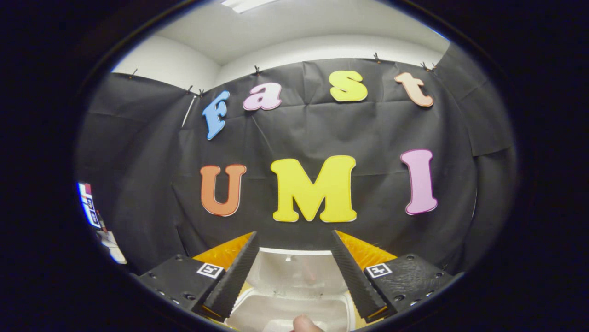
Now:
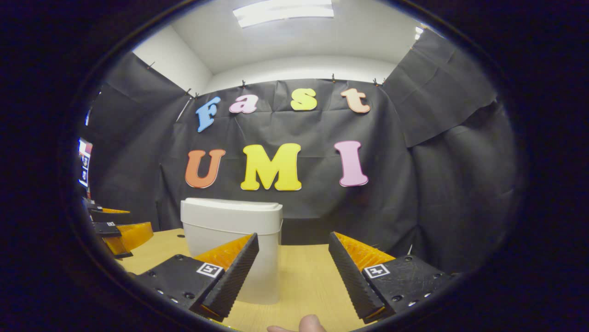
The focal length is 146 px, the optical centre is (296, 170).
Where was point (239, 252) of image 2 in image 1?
on the gripper
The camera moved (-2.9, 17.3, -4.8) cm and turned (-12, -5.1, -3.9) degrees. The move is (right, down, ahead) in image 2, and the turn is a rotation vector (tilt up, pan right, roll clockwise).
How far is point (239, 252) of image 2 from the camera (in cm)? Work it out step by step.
In image 1: it moves with the camera, so can't triangulate
Estimated depth: about 8.7 cm
